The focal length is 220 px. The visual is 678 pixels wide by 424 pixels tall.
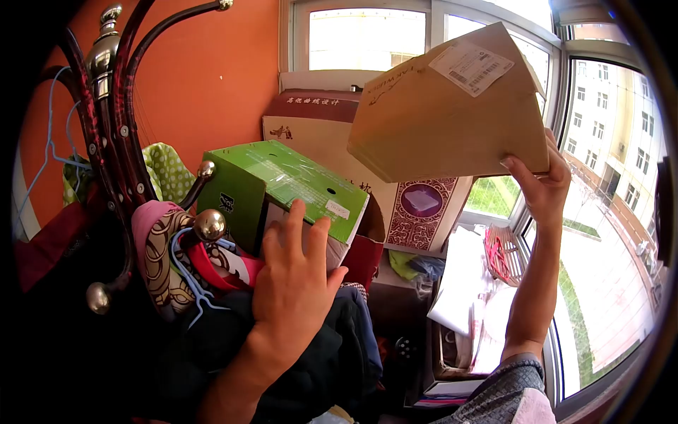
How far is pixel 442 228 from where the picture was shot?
689 millimetres

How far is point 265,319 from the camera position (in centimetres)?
20.1

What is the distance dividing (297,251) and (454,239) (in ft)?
2.198

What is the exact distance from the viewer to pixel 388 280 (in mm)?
900

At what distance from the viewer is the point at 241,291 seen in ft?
0.723

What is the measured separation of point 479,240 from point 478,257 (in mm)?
97

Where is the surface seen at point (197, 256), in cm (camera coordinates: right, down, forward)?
(-15.0, 4.5, 18.5)

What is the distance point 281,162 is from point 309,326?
0.886 feet

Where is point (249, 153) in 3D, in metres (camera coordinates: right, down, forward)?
(-0.159, -0.102, 0.335)

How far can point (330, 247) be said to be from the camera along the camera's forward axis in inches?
11.31

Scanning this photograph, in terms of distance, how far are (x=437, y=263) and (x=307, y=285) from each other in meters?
0.804

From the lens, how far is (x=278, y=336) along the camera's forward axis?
0.626ft

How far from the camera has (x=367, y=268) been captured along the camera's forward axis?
540 mm

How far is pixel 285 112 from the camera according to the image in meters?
0.599

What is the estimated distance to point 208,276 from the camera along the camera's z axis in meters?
0.195

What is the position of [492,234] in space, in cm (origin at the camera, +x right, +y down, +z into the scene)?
(55.5, 8.0, 66.6)

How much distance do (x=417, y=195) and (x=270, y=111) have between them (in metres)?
0.536

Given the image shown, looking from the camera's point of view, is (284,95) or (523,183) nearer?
(523,183)

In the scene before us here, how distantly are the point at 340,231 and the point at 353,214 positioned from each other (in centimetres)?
5.8
